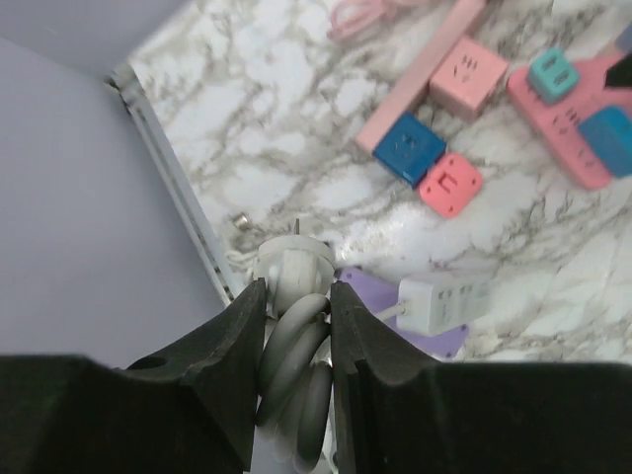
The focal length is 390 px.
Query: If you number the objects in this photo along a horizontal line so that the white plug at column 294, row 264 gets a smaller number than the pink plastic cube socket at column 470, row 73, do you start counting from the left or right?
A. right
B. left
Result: B
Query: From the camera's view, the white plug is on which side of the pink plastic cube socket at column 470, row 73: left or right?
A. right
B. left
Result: B
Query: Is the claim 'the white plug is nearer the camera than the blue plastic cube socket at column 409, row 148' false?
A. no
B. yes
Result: A
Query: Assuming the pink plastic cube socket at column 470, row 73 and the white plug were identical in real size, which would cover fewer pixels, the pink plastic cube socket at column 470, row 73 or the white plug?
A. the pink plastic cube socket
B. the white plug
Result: A
